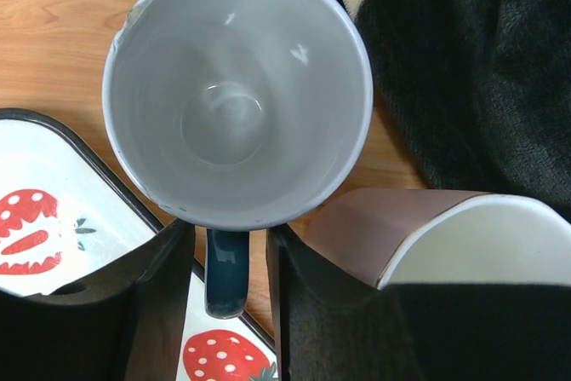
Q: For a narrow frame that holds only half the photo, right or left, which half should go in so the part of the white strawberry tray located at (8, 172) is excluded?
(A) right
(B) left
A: (A) right
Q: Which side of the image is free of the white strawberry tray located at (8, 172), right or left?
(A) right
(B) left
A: (A) right
